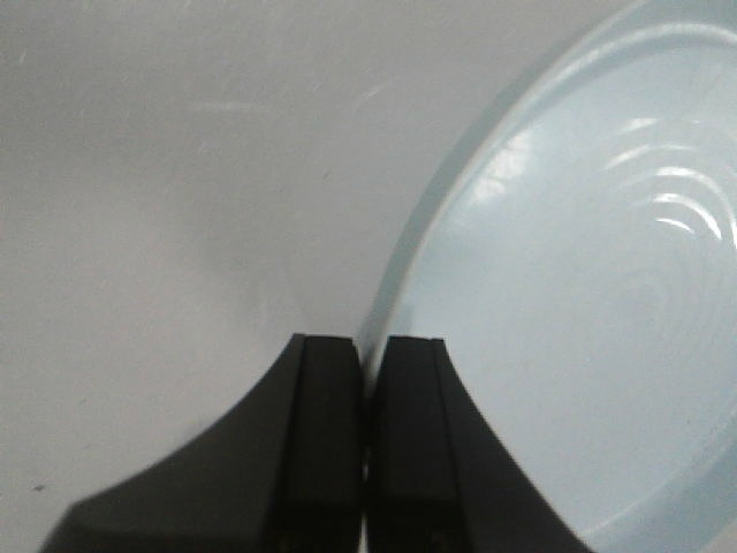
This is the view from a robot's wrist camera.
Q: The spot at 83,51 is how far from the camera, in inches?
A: 7.2 in.
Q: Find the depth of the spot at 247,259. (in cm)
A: 21.0 cm.
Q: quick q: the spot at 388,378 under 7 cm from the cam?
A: No.
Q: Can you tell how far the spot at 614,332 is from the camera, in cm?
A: 16.2 cm.
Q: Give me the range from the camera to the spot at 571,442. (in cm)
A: 17.3 cm.
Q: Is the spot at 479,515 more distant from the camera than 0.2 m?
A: No.
